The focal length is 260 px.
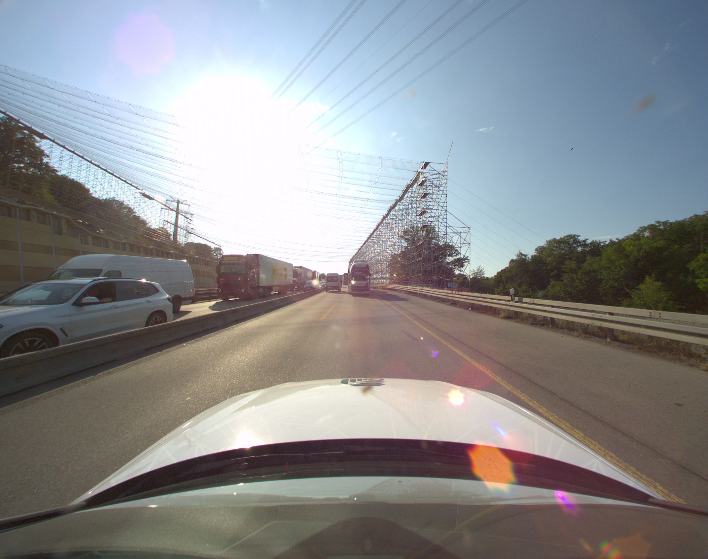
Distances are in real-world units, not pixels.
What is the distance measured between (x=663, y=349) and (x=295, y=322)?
1004 centimetres

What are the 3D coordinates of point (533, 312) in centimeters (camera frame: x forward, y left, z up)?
(924, -609, -117)

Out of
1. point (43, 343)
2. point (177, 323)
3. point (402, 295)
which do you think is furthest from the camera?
point (402, 295)

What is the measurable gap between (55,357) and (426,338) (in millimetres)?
7308

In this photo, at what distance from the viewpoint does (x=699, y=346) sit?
5293 mm

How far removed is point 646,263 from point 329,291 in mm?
92587

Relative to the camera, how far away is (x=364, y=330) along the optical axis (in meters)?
8.50

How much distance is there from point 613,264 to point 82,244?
130 m

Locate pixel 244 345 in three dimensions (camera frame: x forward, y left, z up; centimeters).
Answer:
(650, 281, -164)

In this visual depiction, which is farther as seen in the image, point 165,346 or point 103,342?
point 165,346

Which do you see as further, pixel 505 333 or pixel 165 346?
pixel 505 333

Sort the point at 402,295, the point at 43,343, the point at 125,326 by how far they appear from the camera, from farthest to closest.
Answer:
the point at 402,295 → the point at 125,326 → the point at 43,343

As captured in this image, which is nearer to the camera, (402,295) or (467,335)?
(467,335)

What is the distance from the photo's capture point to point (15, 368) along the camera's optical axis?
3767 mm

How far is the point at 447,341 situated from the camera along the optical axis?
22.4 feet

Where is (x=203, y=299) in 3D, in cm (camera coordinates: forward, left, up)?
(2291, 1344, -182)

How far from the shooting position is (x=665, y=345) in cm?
589

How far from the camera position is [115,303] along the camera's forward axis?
6.27 m

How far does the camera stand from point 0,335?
424cm

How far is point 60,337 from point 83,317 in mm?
500

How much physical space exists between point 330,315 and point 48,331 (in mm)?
8556

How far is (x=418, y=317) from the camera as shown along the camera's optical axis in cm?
1126

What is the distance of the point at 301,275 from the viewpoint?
44763mm
